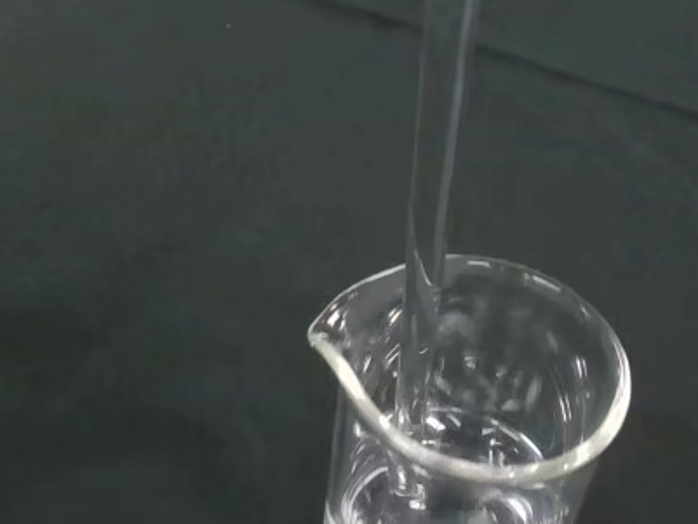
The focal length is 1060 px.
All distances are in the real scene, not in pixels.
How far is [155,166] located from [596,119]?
202 millimetres

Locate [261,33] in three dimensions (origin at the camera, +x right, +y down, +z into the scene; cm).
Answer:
(-4.3, -11.4, 52.8)

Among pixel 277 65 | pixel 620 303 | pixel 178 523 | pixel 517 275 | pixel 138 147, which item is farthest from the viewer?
pixel 277 65

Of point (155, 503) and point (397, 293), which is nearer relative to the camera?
point (397, 293)

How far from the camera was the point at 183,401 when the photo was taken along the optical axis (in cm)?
35.9

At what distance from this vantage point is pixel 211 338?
15.00 inches

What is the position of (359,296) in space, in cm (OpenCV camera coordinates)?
(0.3, 0.9, 27.2)

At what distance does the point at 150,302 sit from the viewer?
392 millimetres

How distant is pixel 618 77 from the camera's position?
1.711 feet

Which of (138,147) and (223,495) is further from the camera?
(138,147)

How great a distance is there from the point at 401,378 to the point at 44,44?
0.987 ft

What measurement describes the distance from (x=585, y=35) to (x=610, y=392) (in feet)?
1.09

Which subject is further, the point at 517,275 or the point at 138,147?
the point at 138,147

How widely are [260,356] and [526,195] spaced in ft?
0.47

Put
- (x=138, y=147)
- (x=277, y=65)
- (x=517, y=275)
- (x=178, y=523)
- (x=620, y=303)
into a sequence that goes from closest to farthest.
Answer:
1. (x=517, y=275)
2. (x=178, y=523)
3. (x=620, y=303)
4. (x=138, y=147)
5. (x=277, y=65)

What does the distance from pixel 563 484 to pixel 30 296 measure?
0.732 feet

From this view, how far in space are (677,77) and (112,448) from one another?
33.3 centimetres

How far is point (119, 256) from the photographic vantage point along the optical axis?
0.41m

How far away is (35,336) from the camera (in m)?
0.38

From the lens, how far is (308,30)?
0.53 m

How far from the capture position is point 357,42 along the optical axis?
1.733 feet

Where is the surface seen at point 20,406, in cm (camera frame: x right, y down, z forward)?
(-11.0, 4.9, 35.3)

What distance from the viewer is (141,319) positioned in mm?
385
